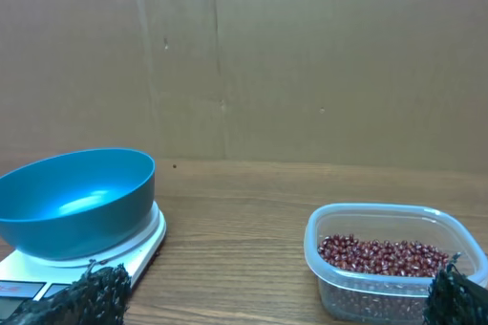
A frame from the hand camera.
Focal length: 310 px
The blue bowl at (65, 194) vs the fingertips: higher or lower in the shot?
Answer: Higher.
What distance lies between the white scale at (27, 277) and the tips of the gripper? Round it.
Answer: Approximately 35 centimetres.
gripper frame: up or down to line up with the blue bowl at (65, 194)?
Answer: Down.
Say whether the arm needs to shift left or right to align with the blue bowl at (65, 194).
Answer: Left.
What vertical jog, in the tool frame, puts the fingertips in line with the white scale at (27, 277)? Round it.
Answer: 16 centimetres down.
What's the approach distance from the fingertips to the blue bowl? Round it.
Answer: Approximately 27 centimetres.
